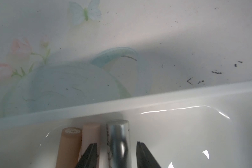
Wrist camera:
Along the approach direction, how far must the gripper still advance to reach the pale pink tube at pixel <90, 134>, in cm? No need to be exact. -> 1cm
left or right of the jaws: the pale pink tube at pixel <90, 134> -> Left
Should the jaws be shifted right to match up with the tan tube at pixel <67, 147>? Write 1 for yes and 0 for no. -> 0
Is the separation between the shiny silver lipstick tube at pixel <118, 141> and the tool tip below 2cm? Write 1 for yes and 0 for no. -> 1
